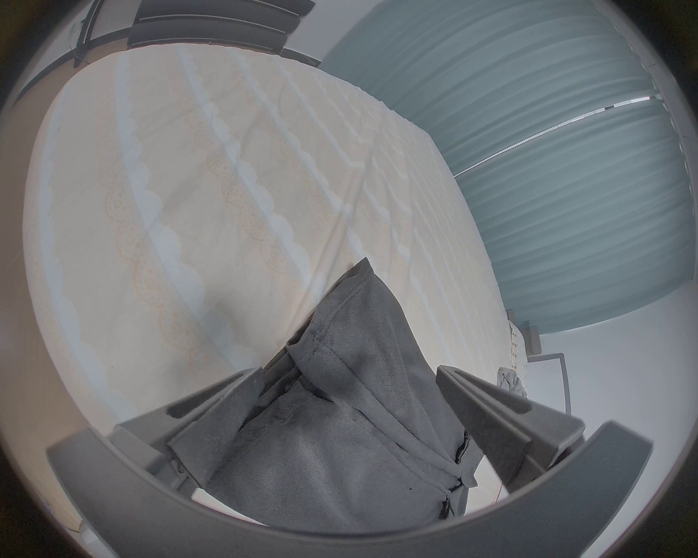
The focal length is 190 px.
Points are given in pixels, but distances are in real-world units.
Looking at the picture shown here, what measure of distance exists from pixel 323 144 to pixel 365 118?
21.8cm

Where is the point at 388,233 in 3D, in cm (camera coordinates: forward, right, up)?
(23.7, 5.2, 5.8)

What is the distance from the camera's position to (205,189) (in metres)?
0.10

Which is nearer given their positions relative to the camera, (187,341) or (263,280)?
(187,341)

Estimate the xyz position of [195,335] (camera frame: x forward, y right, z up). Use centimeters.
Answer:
(8.4, -8.5, -3.2)

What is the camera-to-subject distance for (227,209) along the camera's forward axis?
0.11m

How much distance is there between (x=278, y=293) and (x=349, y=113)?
1.199ft

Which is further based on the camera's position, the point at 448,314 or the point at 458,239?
the point at 458,239

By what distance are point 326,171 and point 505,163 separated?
1.56 metres

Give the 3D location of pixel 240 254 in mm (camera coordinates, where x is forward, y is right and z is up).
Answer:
(113, -71, 16)

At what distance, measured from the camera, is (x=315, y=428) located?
101mm

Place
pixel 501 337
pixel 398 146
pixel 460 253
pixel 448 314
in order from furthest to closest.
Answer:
1. pixel 501 337
2. pixel 460 253
3. pixel 398 146
4. pixel 448 314

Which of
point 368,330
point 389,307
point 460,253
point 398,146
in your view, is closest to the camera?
point 368,330

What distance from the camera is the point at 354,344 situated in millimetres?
142

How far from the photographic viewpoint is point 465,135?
103.1 cm

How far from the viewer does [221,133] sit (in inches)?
4.60

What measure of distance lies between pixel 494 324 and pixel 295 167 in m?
0.90

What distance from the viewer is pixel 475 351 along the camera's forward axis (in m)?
0.40

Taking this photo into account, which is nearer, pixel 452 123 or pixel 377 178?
pixel 377 178

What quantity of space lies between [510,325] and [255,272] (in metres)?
1.81

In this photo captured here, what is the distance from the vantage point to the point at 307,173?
174 mm

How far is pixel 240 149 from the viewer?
5.03 inches

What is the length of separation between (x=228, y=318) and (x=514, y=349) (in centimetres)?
164.5
